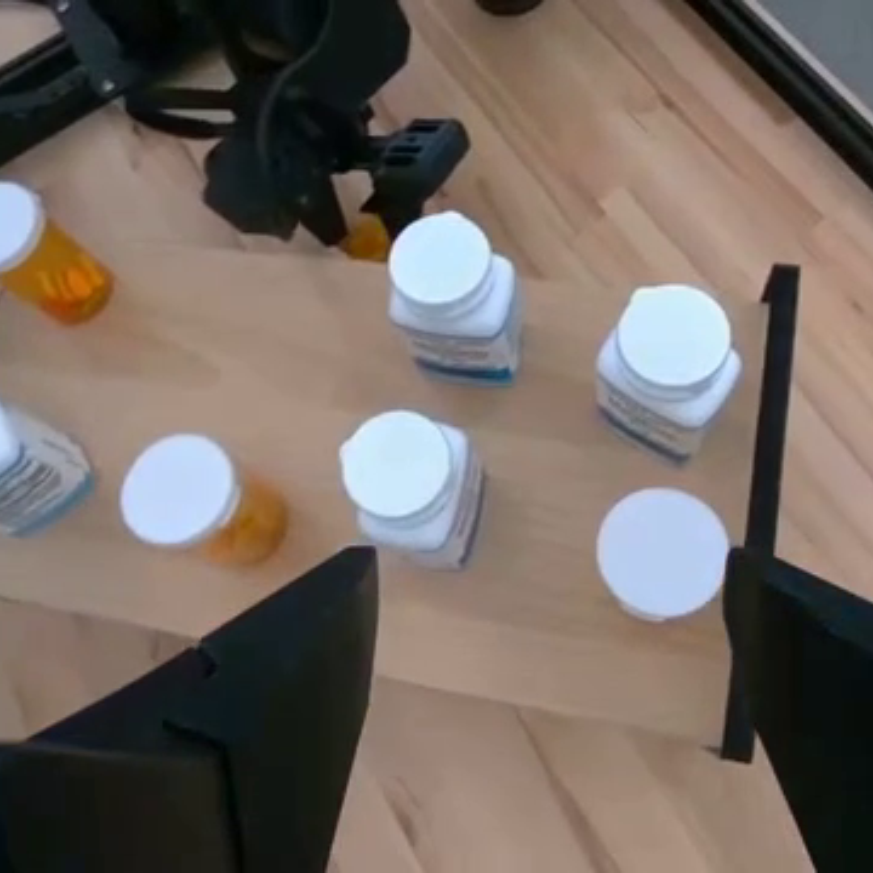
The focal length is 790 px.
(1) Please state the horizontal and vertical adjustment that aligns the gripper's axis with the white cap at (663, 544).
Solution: Right 5.0 cm, then down 7.4 cm
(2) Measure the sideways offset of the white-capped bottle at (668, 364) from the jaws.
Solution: Right 5.2 cm
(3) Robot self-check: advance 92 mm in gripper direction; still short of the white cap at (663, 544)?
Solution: Yes
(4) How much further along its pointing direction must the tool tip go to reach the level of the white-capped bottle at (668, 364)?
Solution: 17.1 cm
